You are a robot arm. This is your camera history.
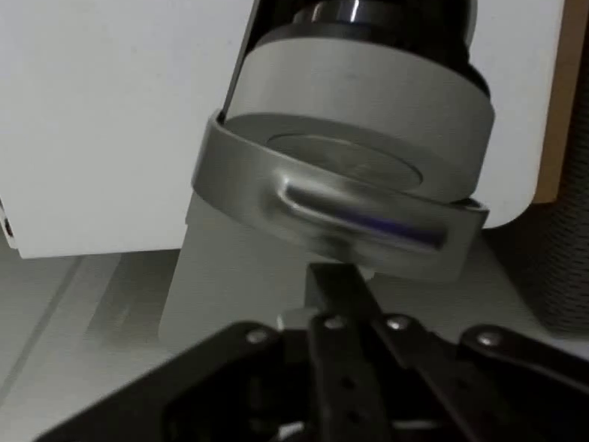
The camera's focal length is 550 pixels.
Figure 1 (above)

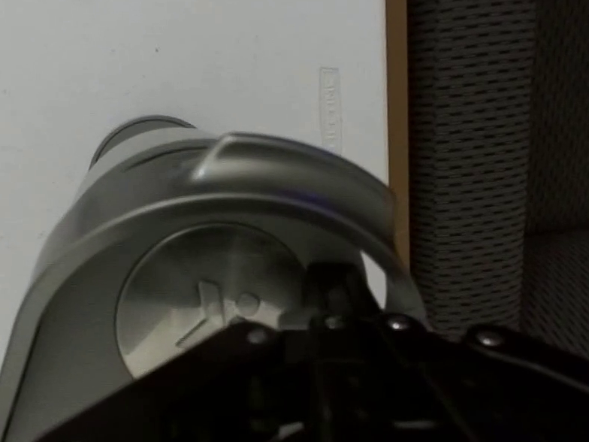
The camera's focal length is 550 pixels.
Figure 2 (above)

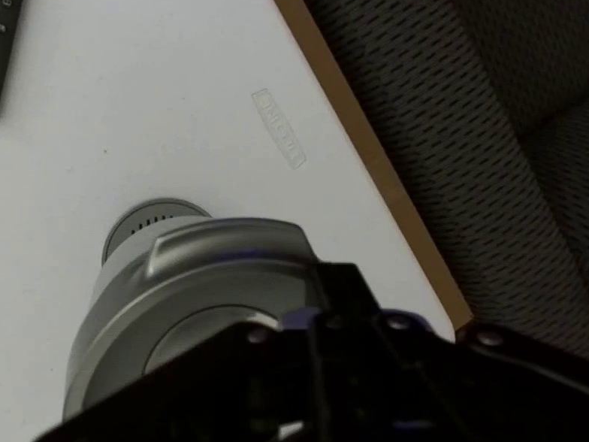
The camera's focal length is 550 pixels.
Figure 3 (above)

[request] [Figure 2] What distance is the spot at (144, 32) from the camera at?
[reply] 0.434 metres
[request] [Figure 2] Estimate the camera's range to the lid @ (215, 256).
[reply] 0.180 metres
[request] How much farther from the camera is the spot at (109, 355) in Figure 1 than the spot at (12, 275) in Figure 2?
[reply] 0.381 metres
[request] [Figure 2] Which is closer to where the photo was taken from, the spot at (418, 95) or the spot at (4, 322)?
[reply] the spot at (4, 322)
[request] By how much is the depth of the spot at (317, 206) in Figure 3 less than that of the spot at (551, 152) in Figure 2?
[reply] 0.320 metres
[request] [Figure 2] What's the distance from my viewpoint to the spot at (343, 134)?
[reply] 0.498 metres
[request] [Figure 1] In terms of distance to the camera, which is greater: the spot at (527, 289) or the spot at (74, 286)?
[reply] the spot at (74, 286)
